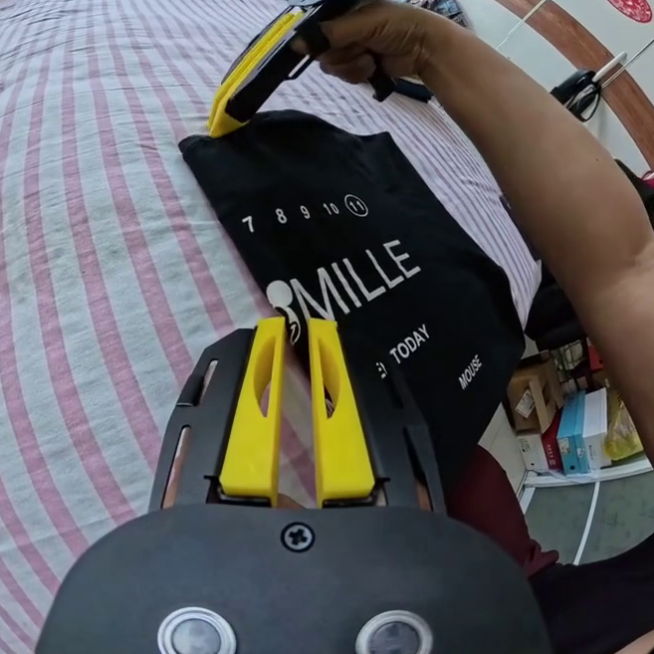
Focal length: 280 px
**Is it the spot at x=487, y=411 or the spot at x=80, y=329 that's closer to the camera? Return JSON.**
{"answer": "spot at x=80, y=329"}

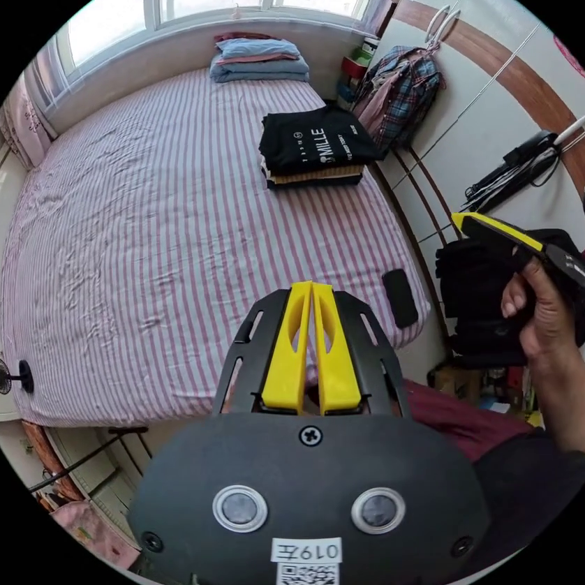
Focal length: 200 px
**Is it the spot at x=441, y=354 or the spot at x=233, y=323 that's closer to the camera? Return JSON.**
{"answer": "spot at x=233, y=323"}

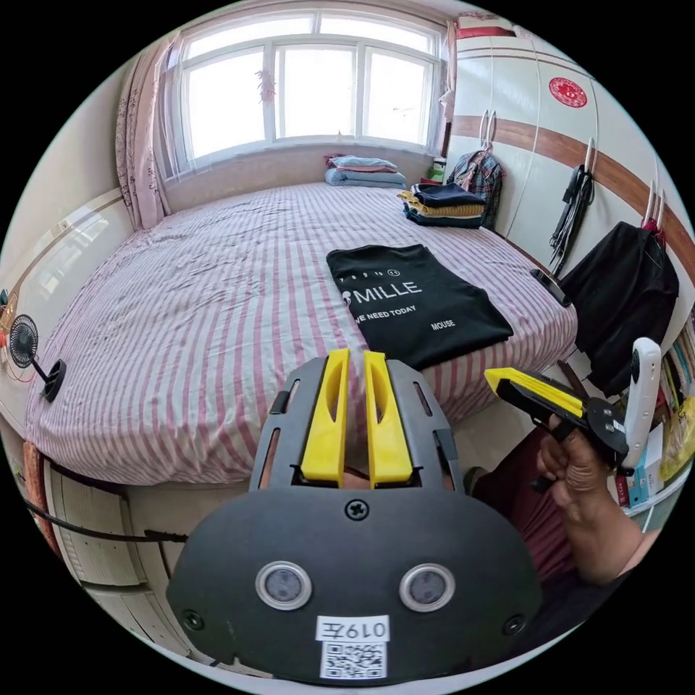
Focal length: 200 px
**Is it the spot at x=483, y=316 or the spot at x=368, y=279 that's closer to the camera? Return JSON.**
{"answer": "spot at x=483, y=316"}

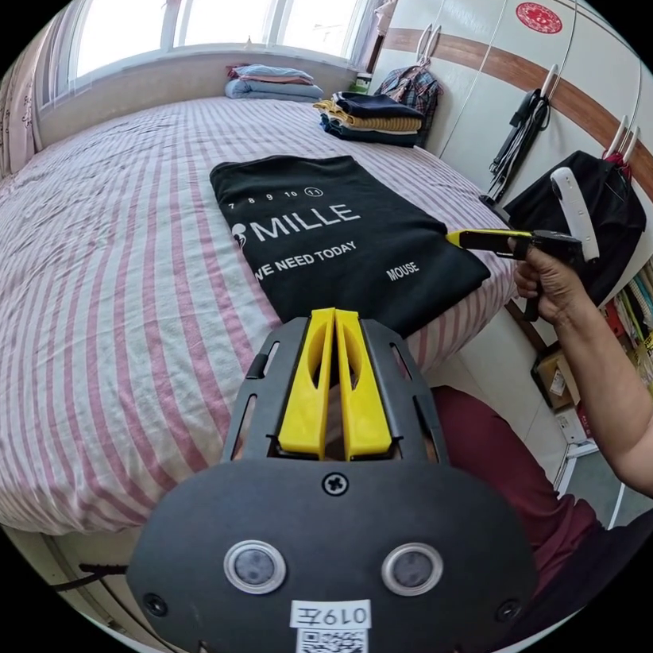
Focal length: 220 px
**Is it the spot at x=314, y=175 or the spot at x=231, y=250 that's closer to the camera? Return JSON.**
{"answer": "spot at x=231, y=250"}

